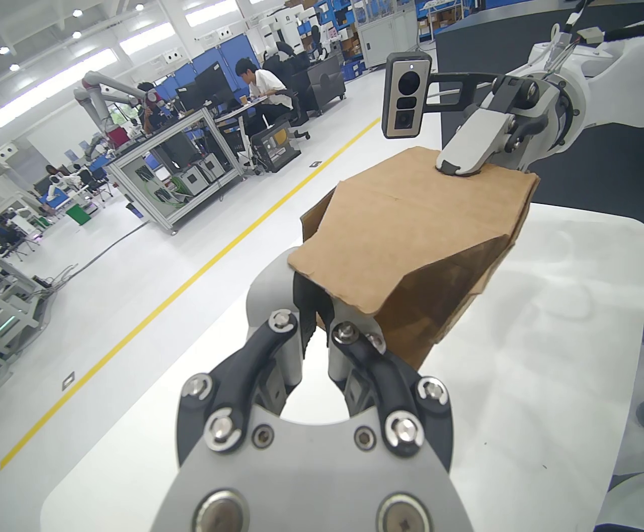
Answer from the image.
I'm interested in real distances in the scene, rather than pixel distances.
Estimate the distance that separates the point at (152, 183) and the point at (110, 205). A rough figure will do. 4.0 m.
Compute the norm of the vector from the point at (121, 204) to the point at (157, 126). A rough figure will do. 3.0 m.
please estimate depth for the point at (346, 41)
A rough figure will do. 5.4 m.
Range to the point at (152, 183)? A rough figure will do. 2.5 m.
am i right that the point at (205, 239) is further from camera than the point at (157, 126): No.
